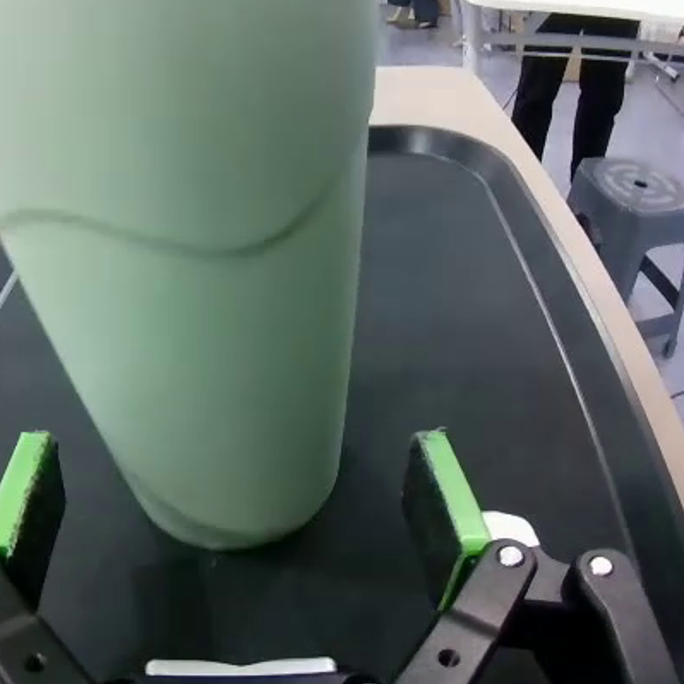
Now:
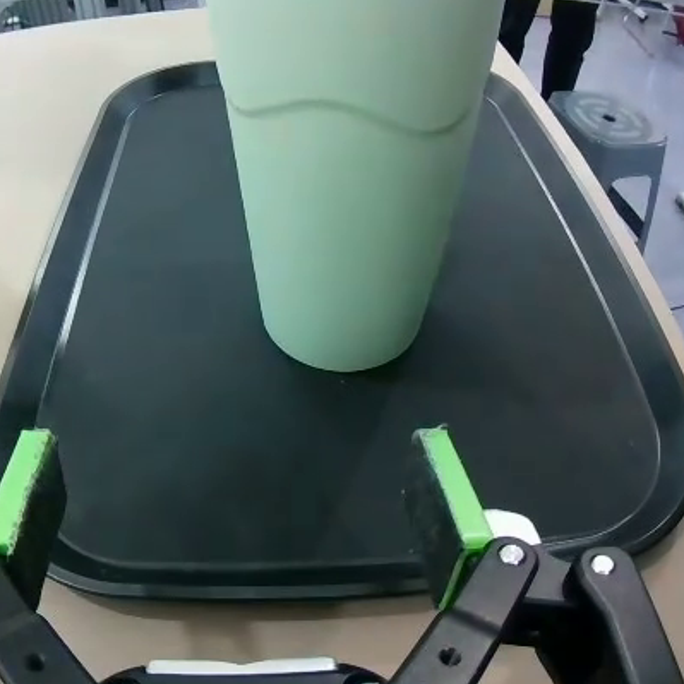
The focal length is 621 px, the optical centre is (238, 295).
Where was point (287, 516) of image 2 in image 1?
out of view
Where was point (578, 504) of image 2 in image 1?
out of view
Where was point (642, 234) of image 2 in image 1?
[677, 305]
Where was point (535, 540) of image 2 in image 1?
on the gripper
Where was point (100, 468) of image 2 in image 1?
out of view
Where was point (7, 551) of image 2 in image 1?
on the gripper
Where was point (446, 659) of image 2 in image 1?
on the gripper
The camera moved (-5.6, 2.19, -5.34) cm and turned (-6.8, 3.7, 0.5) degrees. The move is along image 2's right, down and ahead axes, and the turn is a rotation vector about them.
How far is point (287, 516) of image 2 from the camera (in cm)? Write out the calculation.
Same point in image 1: out of view, so can't triangulate
Depth by eye ≈ 19.2 cm
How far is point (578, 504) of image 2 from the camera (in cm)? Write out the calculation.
Same point in image 1: out of view, so can't triangulate
Depth by eye ≈ 18.1 cm
